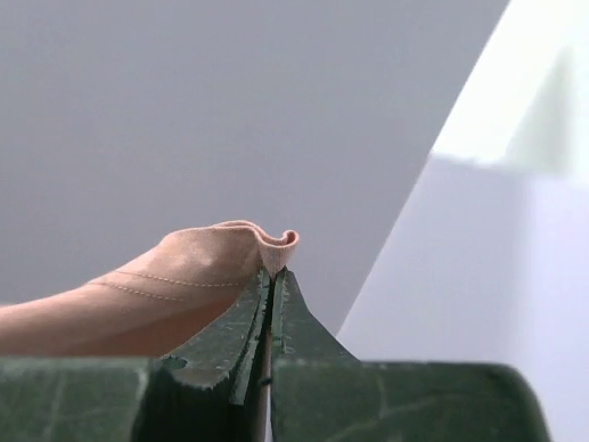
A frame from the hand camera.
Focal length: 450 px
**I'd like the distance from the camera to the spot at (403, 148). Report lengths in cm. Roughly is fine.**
About 79cm from the camera.

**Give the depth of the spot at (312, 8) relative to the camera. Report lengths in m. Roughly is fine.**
I'd say 0.71m.

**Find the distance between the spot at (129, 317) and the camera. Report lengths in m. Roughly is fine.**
I'd say 0.15m.

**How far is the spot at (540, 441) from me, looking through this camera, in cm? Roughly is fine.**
It's 3cm away.

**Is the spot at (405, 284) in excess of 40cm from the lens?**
Yep.

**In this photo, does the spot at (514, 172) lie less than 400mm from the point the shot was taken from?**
Nope.

